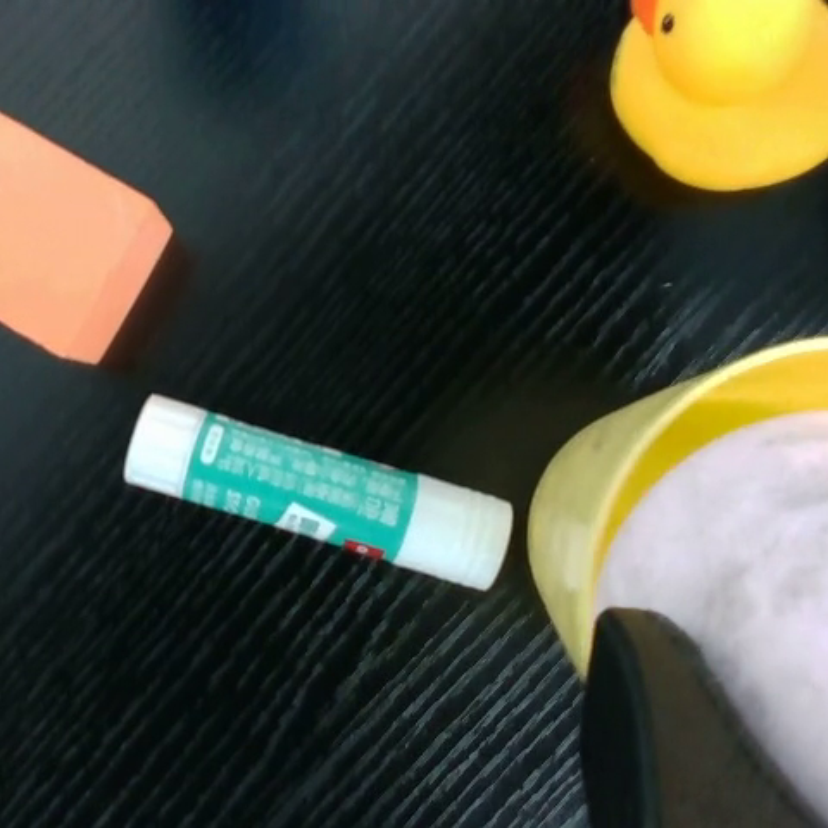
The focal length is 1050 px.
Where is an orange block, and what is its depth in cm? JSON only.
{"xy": [35, 235], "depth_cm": 21.6}
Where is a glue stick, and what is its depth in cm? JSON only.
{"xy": [316, 492], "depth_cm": 22.8}
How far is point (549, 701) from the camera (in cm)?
24.6
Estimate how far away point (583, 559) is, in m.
0.14
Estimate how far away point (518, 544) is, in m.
0.24
